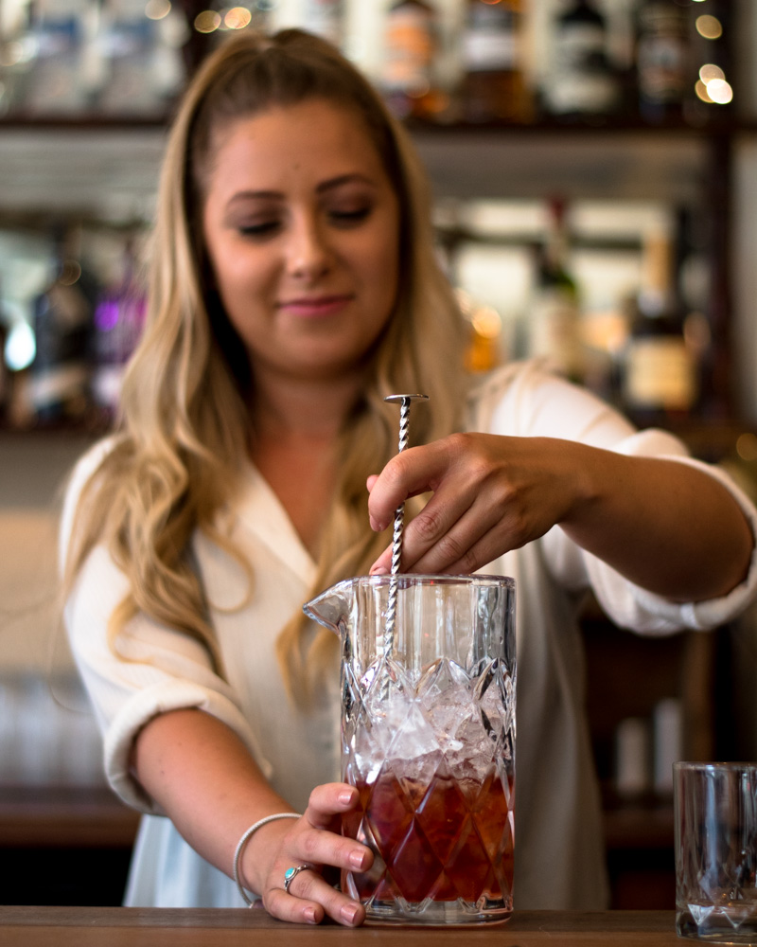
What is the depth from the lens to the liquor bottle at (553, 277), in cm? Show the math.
Edge pixels: (553, 196), (572, 380)
True size across the line of sight ≈ 35.1 cm
Size in pixels = sqrt((572 - 553)^2 + (380 - 196)^2) = 185 px
Focal length ≈ 1090 px
Distance from the camera = focal length * true size / size in pixels = 1090 * 35.1 / 185 = 206.8 cm
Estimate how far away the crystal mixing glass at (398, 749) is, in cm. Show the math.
Edge pixels: (409, 575), (409, 923)
True size across the line of sight ≈ 21.0 cm
Size in pixels = 923 - 575 = 348 px
Distance from the camera = focal length * true size / size in pixels = 1090 * 21.0 / 348 = 65.8 cm
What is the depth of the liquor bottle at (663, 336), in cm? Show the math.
Edge pixels: (660, 230), (660, 413)
True size across the line of sight ≈ 34.4 cm
Size in pixels = 413 - 230 = 183 px
Distance from the camera = focal length * true size / size in pixels = 1090 * 34.4 / 183 = 204.9 cm
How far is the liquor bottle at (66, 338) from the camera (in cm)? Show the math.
Edge pixels: (67, 230), (56, 424)
True size across the line of sight ≈ 38.0 cm
Size in pixels = sqrt((67 - 56)^2 + (424 - 230)^2) = 194 px
Distance from the camera = focal length * true size / size in pixels = 1090 * 38.0 / 194 = 213.5 cm
